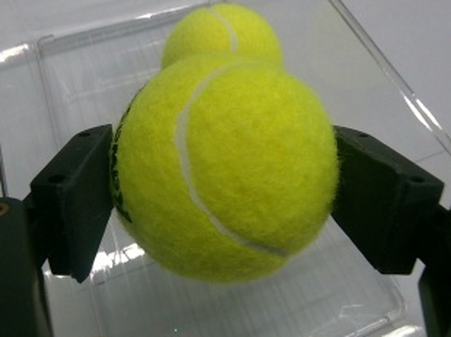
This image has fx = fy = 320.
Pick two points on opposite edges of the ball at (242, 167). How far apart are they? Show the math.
Physical size: about 6.5 cm
Endpoints: (114, 167), (337, 167)
Size in the image = 337 - 114 = 223 px
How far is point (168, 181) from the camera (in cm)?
8.1
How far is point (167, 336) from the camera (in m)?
0.152
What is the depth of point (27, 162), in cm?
18.7
